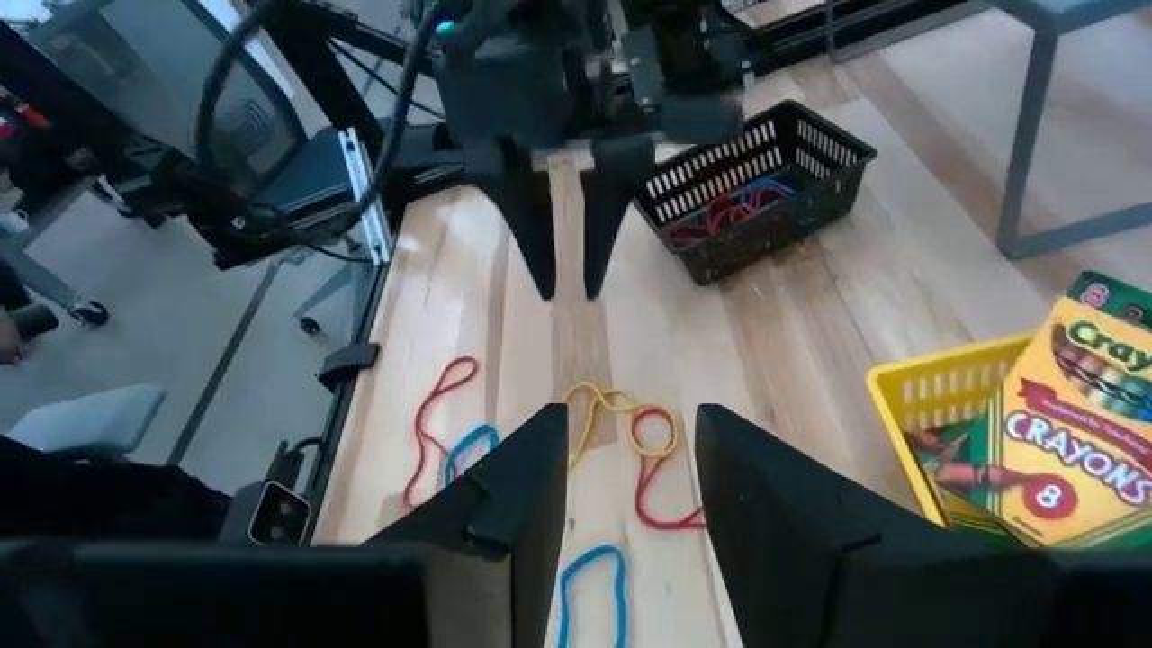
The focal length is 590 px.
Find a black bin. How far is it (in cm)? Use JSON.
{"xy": [749, 191], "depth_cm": 48.4}
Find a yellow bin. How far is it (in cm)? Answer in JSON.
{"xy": [929, 389], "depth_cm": 28.7}
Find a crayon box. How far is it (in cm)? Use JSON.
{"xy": [1050, 468], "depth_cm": 23.5}
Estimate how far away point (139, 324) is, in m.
2.857
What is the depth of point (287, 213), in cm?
78.4
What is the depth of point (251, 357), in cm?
228.0
